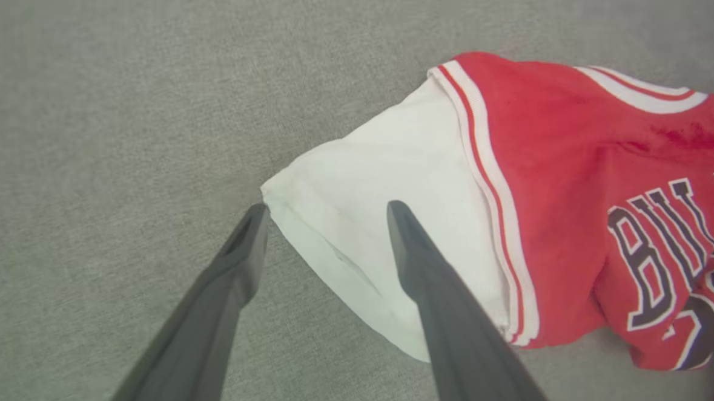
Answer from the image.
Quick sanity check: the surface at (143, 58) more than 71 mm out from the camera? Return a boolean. true
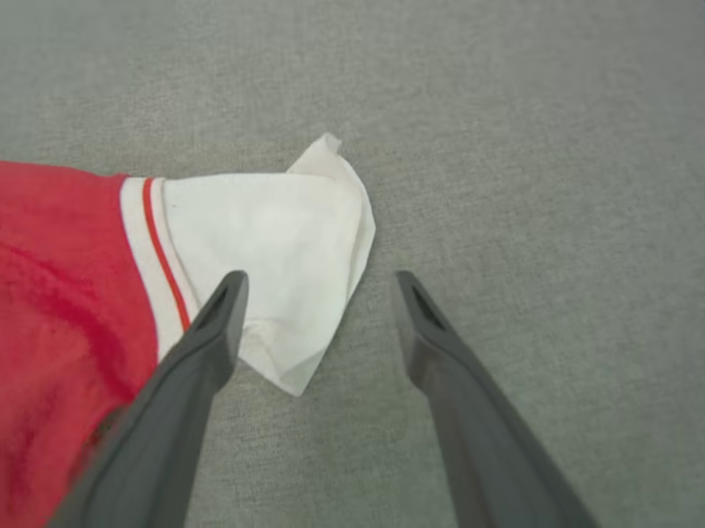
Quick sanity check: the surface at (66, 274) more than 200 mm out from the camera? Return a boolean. false
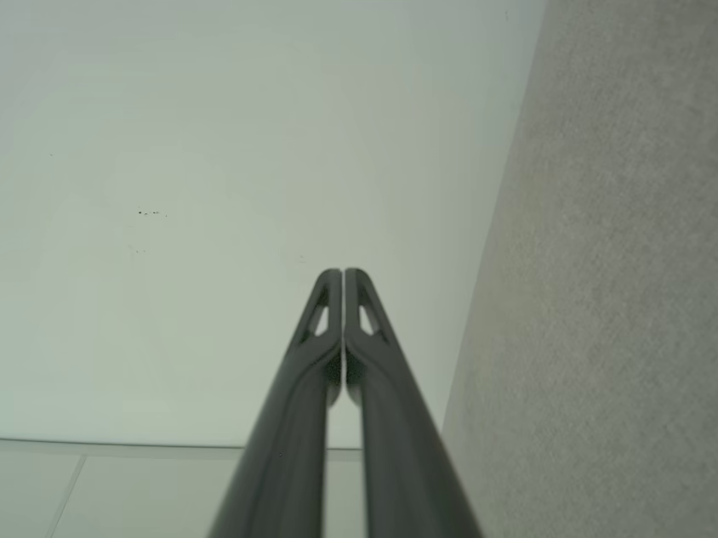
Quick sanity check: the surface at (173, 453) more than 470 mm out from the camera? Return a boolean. true
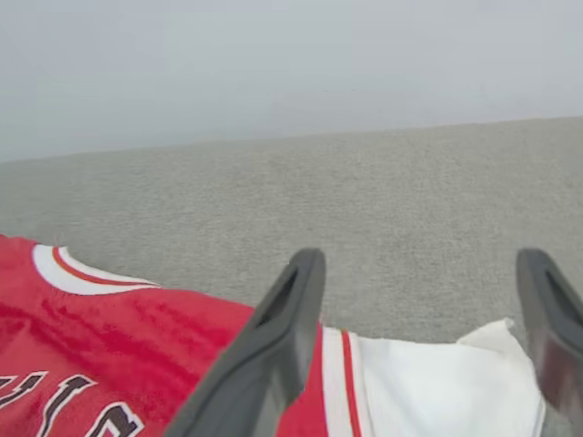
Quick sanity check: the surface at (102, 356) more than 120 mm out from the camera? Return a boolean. true
